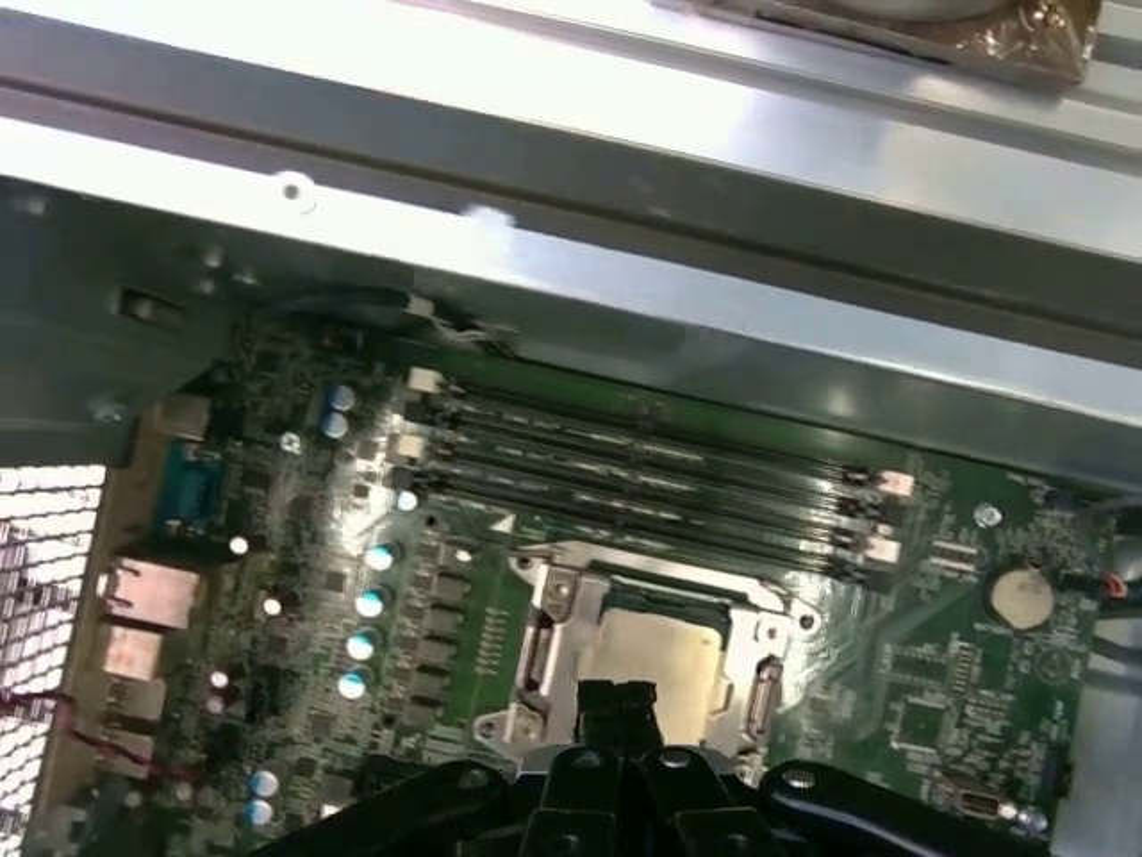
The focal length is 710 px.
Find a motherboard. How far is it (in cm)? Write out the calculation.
Pixel: (411, 540)
Edge pixels: (111, 577), (1085, 666)
Size in pixels = sqrt((1085 - 111)^2 + (666 - 577)^2) = 978 px
Real size ≈ 30.5 cm
Depth = focal length * real size / size in pixels = 710 * 30.5 / 978 = 22.1 cm
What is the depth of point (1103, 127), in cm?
25.8
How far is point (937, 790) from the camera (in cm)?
23.0
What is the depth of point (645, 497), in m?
0.229
